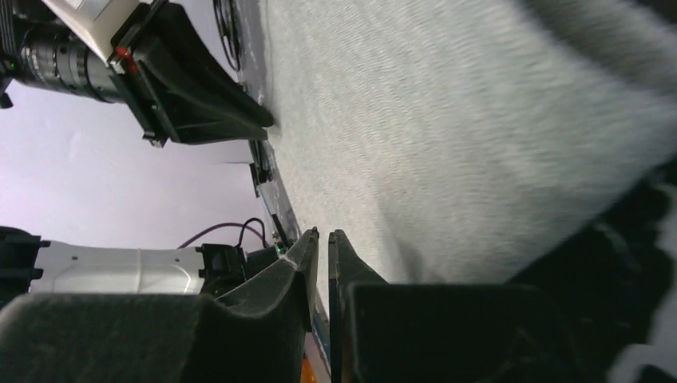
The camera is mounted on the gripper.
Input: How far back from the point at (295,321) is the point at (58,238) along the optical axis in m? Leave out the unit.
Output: 0.607
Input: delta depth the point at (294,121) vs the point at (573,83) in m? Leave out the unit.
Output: 0.220
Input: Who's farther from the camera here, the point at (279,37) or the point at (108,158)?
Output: point at (108,158)
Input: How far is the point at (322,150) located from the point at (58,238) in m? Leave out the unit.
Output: 0.749
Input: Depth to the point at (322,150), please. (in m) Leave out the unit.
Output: 0.228
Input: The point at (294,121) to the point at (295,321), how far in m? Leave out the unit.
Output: 0.210
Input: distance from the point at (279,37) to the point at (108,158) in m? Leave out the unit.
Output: 0.572
